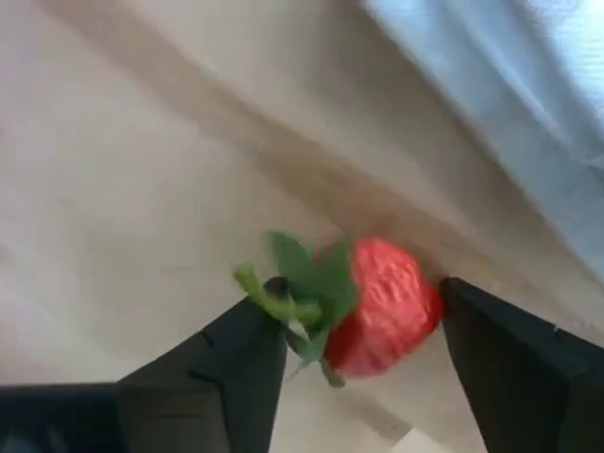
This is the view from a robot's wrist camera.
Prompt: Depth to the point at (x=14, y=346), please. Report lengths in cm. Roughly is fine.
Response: 13 cm

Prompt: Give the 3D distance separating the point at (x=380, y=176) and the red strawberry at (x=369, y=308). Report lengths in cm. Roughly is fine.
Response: 3 cm

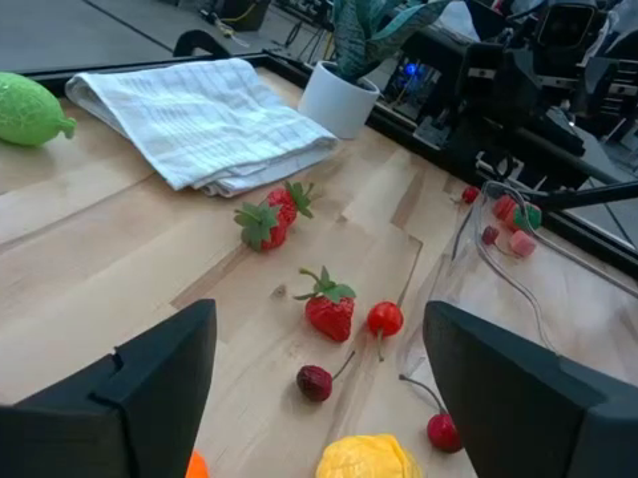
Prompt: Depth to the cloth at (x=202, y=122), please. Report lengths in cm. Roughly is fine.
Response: 44 cm

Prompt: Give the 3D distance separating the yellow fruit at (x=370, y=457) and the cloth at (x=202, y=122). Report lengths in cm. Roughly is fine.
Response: 35 cm

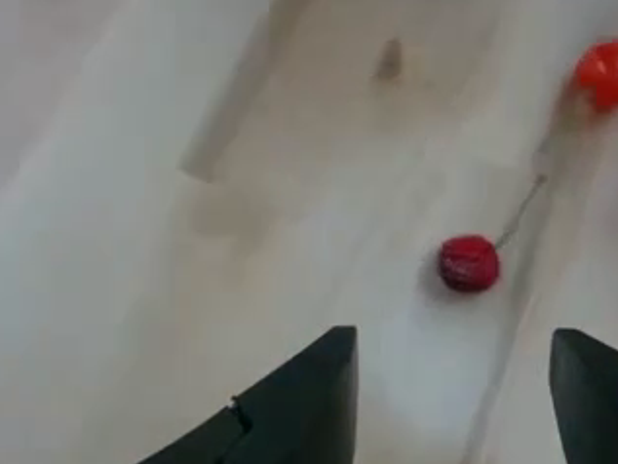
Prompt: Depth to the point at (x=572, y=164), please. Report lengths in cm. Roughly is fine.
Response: 22 cm

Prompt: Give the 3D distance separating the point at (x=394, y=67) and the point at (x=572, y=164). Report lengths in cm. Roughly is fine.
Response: 7 cm

